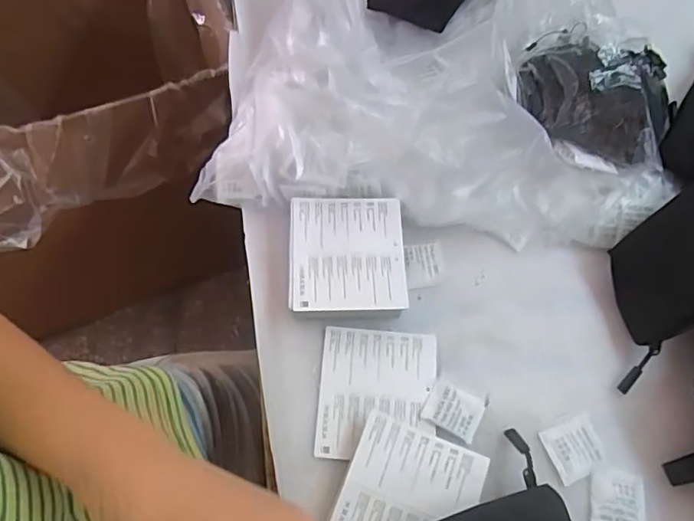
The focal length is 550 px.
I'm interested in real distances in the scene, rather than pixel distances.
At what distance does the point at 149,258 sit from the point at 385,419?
0.935m

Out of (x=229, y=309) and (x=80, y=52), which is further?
(x=229, y=309)

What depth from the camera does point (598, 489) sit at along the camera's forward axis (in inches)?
15.54

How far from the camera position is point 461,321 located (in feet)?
1.496

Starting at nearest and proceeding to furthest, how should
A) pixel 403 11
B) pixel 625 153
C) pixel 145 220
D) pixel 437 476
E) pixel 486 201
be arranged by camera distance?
pixel 437 476
pixel 486 201
pixel 625 153
pixel 403 11
pixel 145 220

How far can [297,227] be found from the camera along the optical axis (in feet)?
1.494

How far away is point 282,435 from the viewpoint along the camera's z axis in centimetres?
41.1

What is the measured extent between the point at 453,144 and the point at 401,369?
17.8 cm

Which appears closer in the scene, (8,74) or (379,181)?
(379,181)

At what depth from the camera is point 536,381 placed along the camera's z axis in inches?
16.97

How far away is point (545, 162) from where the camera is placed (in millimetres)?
449

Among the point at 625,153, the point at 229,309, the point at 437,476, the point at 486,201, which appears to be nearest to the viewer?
the point at 437,476

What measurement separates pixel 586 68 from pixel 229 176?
1.052 ft

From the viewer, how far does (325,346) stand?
0.436 metres

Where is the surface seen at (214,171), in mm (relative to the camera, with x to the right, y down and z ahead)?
(-112, -75, 459)

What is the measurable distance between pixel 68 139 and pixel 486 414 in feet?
2.153

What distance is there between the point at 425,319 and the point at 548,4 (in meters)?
0.334

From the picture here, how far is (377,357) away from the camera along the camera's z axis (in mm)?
432

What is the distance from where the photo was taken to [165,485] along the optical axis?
9.50 inches

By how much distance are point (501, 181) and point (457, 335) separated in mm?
130

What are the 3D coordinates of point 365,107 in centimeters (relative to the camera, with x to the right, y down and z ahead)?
(1.5, -12.5, 44.6)

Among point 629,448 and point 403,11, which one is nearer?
point 629,448

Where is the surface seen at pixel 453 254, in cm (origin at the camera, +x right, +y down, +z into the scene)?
(9.2, -0.5, 47.5)
